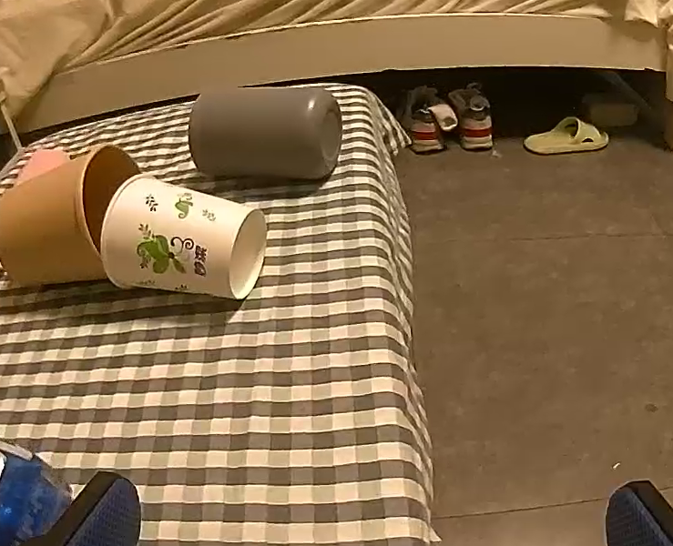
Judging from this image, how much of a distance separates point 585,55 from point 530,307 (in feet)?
2.212

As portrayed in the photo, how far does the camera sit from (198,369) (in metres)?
0.293

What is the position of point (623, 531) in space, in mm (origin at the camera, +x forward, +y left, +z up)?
(92, -57, -51)

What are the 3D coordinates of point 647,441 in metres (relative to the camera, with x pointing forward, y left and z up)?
(0.748, -0.481, -0.257)

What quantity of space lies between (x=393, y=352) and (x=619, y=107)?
1.536 m

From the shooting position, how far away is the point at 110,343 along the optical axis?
12.47 inches

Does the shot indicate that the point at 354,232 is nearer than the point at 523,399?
Yes

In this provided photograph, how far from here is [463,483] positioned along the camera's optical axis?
0.752 meters

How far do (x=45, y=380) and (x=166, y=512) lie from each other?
0.128m

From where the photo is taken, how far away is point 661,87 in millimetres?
1398

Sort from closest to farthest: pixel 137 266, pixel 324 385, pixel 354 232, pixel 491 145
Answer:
pixel 324 385
pixel 137 266
pixel 354 232
pixel 491 145

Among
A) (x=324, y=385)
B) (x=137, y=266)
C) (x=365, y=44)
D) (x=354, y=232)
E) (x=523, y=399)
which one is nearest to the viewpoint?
(x=324, y=385)

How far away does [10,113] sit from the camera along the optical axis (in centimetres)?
124.3

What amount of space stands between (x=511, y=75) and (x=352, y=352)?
155.2cm

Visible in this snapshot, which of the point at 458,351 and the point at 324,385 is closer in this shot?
the point at 324,385

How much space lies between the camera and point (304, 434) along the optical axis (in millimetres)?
254

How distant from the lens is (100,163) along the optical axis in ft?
1.078

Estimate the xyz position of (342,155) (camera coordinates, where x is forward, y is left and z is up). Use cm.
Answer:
(44.1, -0.4, 9.4)

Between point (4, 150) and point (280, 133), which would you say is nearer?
point (280, 133)

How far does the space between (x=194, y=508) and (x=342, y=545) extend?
7.0cm

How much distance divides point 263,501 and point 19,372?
187 millimetres

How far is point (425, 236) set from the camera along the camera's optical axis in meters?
1.189

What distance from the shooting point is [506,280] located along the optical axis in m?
1.057
